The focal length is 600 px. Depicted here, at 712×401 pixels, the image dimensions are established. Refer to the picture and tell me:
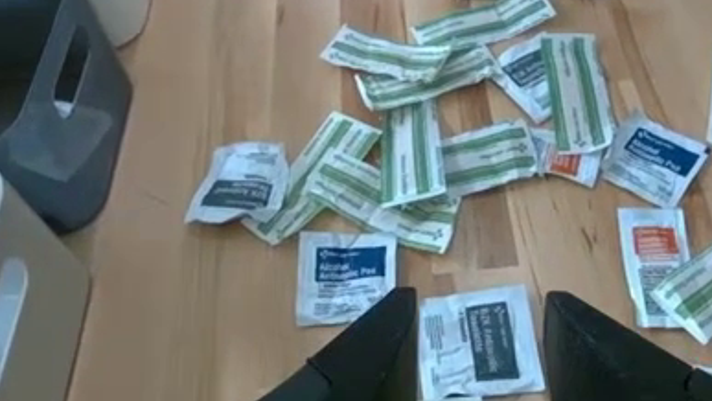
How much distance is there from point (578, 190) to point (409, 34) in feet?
0.510

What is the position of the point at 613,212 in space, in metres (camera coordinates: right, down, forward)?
(0.133, 0.006, 0.293)

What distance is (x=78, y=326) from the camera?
312 mm

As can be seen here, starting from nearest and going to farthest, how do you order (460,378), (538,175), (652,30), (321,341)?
(460,378), (321,341), (538,175), (652,30)

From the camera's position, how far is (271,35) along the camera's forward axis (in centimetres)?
40.8

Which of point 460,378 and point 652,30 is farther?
point 652,30

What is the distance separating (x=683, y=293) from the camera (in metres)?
0.262

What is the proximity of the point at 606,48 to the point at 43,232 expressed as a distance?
0.321 m

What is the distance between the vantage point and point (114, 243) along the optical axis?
340 millimetres

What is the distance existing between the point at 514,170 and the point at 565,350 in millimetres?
237

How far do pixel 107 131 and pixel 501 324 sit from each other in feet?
0.818

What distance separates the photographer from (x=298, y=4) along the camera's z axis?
0.421m

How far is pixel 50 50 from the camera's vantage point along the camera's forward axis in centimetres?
31.5

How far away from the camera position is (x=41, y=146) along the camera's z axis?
31.1 cm

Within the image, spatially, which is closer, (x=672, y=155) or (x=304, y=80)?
(x=672, y=155)

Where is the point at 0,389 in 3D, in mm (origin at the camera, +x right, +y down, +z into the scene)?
(-139, 75, 252)

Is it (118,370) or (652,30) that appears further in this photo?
(652,30)

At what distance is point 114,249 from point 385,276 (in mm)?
149

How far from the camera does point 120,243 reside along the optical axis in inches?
13.37

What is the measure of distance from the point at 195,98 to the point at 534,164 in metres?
0.213

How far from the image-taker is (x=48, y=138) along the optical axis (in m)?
0.316

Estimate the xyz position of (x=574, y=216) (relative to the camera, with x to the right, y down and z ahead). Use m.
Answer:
(0.113, 0.008, 0.296)

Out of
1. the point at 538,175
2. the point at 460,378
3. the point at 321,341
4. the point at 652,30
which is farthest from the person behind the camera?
the point at 652,30
